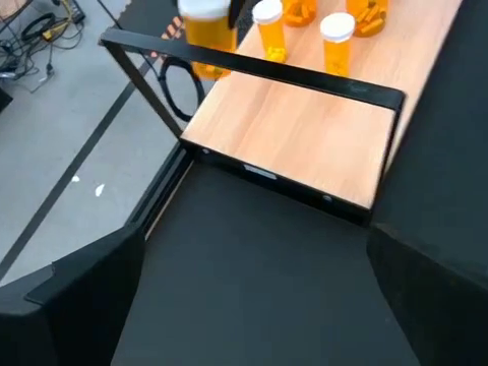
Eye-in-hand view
[request] how much to nudge the hand left or right for the black frame bar @ (122, 41)
Report lengths in inches. No need to be exact.
[reply] left: 3in
[request] In image terms, is the bottle @ (212, 36) left of the end effector?
[reply] yes
[request] If I'm the end effector, what's the offset to the white cap @ (339, 23) from my fingertips in inches? No need to be exact.
[reply] right: 3in, up: 3in, forward: 8in
[request] Figure out if the end effector must move up or down in its own image frame to point at the bottle @ (212, 36).
[reply] up
[request] With 7.1in more along my pointing direction, would I still be short of the black frame bar @ (122, 41)?
[reply] no
[request] Compute the distance along the gripper's forward axis from the finger tips to the bottle @ (212, 36). Report lengths in inches. No need to be exact.
[reply] roughly 7in
